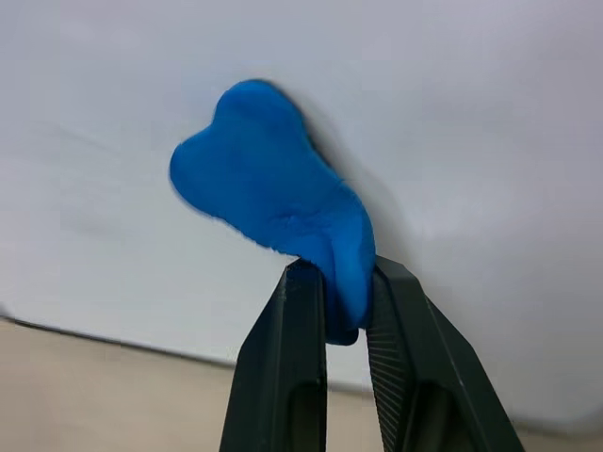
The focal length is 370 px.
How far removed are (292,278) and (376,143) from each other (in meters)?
0.042

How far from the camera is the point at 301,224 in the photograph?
0.094 metres

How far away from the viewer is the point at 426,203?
10.6 centimetres

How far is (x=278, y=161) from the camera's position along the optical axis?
9.2cm

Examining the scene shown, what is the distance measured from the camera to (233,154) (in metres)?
0.093

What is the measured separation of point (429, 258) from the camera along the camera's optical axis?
117 millimetres

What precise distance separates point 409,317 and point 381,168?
0.153 ft

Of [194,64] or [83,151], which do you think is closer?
[194,64]

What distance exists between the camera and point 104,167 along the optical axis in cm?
11.6

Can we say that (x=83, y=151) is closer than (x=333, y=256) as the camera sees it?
No

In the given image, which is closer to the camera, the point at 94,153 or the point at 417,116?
the point at 417,116

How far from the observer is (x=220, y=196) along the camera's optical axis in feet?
0.317

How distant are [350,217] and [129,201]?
75mm

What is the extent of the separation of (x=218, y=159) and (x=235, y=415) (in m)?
0.060

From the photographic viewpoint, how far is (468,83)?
8.4 centimetres

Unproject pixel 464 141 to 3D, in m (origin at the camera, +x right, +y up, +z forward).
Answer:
(0.042, 0.021, 0.093)

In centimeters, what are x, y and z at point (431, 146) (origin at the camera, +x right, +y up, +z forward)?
(3.5, 2.0, 9.5)

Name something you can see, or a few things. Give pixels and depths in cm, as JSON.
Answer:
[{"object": "eraser", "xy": [274, 199], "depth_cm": 9.3}]
